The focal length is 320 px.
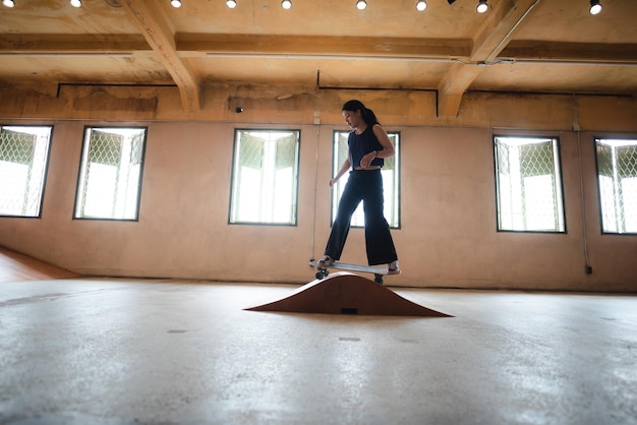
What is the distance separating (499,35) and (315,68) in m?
3.00

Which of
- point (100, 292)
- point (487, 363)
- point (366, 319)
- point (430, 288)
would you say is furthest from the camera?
point (430, 288)

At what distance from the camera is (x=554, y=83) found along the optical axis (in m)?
6.21

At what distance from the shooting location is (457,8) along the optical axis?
465cm

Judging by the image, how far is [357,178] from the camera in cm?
293

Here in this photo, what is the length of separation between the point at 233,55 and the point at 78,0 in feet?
7.17

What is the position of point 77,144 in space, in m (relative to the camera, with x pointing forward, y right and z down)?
(6.46, -4.86, -1.37)

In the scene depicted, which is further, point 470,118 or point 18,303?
point 470,118

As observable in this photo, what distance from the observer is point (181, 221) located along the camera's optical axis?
20.2ft

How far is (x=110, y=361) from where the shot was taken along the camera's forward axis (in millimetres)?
1055

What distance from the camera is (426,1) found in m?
4.52

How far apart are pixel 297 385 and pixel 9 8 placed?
7005 mm

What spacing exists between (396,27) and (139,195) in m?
5.52

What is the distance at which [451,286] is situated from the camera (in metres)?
5.78

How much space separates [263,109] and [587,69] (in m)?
6.06

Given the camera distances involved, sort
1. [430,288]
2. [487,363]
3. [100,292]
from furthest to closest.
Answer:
1. [430,288]
2. [100,292]
3. [487,363]

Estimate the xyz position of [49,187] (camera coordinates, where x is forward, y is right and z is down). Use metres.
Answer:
(6.32, -5.32, -0.49)

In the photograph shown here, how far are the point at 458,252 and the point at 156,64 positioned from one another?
21.7 feet

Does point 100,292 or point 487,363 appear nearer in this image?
point 487,363

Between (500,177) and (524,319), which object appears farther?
(500,177)

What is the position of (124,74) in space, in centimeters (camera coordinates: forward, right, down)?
(630, -382, -271)

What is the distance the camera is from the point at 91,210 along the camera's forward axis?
6340mm

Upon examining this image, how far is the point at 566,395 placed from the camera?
0.86 meters
